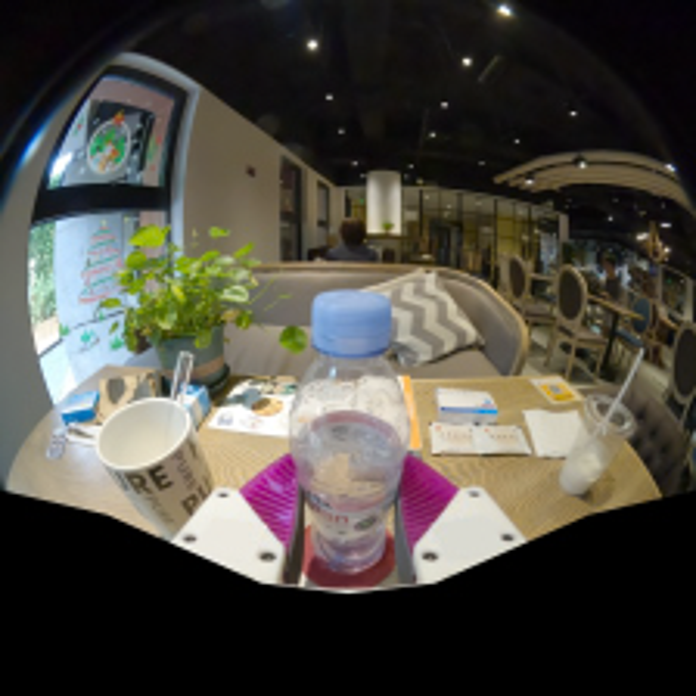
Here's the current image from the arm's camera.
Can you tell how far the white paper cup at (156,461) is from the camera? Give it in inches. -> 4.9
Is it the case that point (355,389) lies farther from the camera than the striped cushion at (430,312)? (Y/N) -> N
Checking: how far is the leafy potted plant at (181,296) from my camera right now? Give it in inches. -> 12.7
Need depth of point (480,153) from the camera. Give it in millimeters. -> 3512
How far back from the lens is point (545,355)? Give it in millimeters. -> 2493
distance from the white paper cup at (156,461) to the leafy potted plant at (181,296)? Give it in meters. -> 0.271
